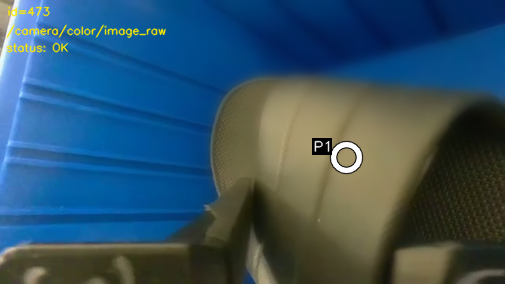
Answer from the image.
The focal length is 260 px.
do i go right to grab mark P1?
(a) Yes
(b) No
(a)
